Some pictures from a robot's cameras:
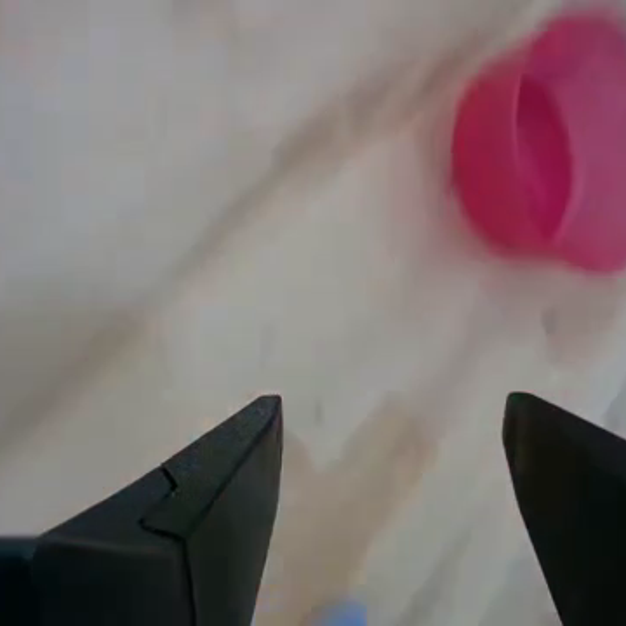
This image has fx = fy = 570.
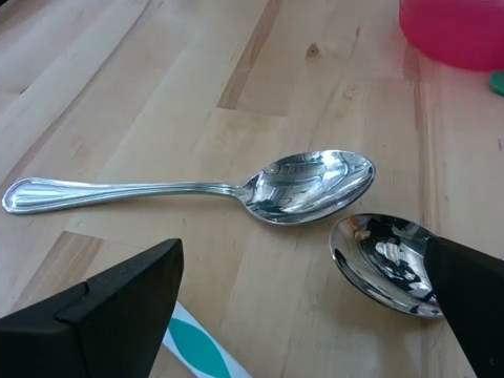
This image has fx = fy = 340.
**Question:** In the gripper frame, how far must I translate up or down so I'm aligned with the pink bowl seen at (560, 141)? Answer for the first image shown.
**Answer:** You need 4.2 cm up.

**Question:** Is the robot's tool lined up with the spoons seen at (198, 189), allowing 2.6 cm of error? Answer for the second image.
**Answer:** No.

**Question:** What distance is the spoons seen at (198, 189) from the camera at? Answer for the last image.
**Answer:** Estimated at 16.8 cm.

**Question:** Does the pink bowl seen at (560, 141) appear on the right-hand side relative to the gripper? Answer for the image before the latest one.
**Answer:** Yes.

